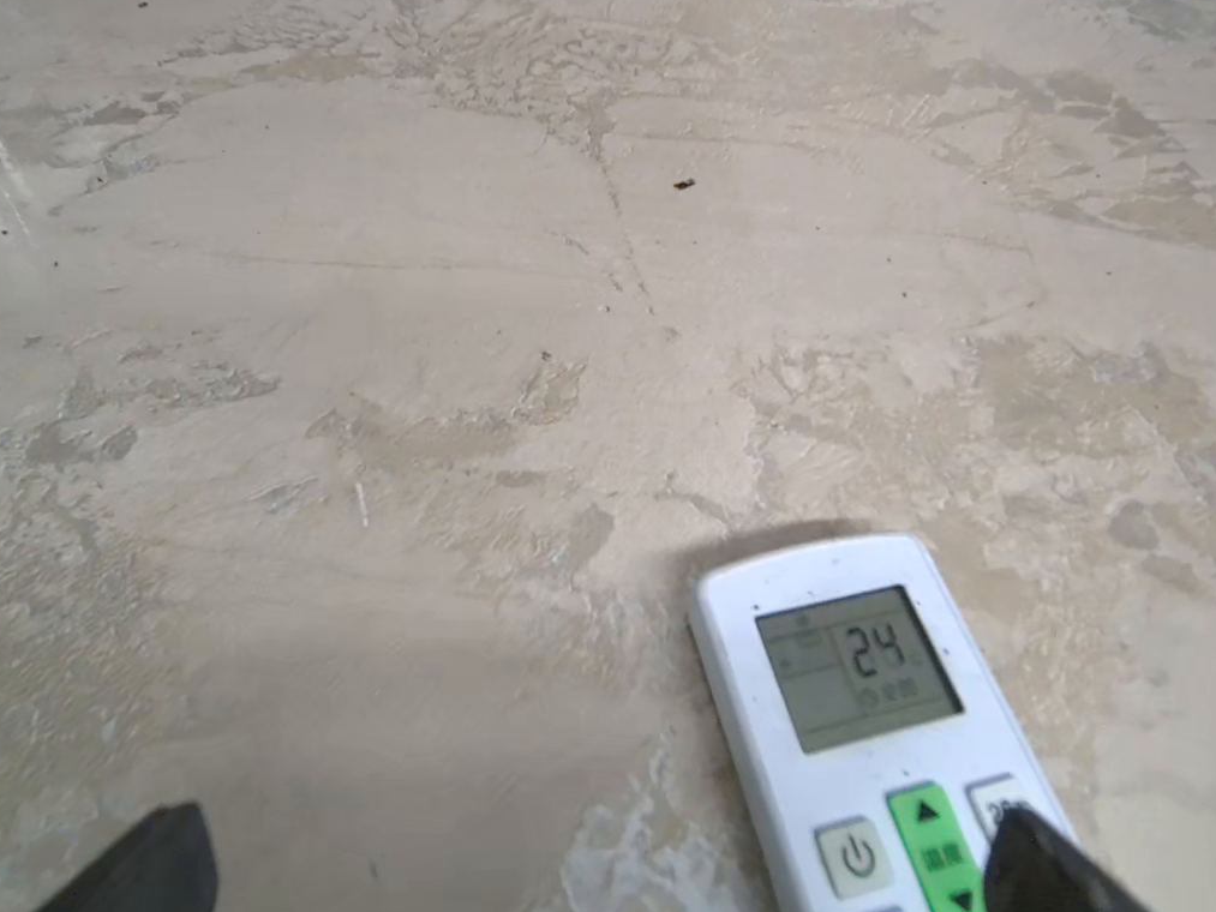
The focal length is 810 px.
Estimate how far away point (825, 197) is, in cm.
28.0
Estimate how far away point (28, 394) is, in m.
0.211
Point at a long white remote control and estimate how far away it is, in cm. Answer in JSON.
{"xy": [879, 743], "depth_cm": 15.4}
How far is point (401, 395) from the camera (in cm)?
21.8
